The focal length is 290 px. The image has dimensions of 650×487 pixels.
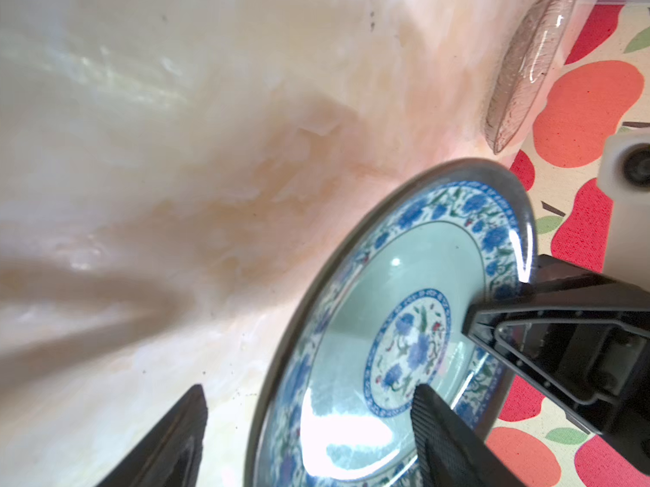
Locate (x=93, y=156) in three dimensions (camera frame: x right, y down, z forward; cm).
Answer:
(-5.5, -1.9, 6.5)

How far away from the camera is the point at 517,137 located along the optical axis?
500mm

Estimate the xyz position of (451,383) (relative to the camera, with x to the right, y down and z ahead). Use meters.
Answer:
(0.064, 0.067, 0.154)

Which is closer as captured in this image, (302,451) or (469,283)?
(302,451)

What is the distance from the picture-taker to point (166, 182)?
81mm

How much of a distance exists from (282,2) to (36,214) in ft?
0.276

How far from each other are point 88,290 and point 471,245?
0.440 ft

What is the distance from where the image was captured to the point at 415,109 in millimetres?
178

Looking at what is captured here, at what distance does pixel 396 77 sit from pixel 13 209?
0.155m

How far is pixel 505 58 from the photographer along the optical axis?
0.262m

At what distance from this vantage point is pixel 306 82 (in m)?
0.105

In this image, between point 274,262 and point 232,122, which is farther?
point 274,262

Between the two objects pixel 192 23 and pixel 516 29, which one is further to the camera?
pixel 516 29

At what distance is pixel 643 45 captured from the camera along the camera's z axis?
527mm

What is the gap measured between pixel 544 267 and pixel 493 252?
7.3 cm

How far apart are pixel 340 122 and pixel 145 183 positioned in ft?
0.278

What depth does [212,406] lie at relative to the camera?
0.149 meters

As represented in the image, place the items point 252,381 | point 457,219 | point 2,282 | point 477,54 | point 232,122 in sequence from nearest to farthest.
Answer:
point 2,282 → point 232,122 → point 457,219 → point 252,381 → point 477,54

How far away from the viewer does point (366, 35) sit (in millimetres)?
118

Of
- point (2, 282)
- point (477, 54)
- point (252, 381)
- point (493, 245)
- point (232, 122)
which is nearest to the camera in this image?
point (2, 282)

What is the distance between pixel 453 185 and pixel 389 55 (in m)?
0.076

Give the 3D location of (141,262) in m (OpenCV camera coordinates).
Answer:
(-0.057, 0.005, 0.086)

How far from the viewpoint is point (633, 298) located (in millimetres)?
140
